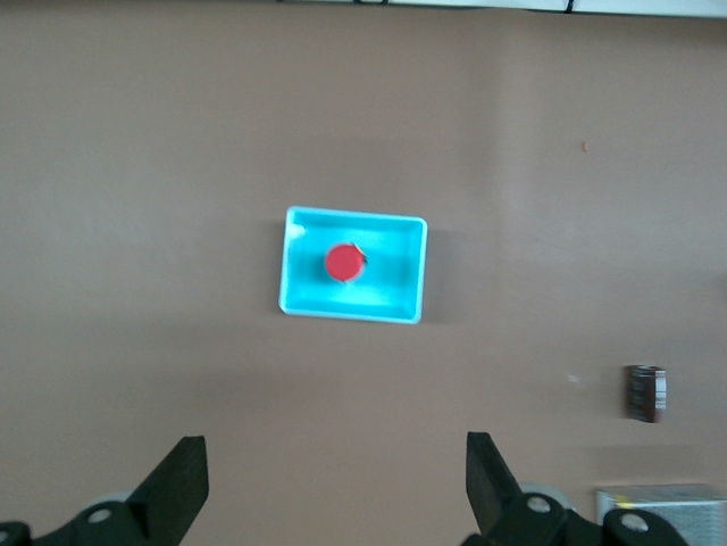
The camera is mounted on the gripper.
required jaw opening for the red button - 39 mm
distance from camera to the red button - 444 mm
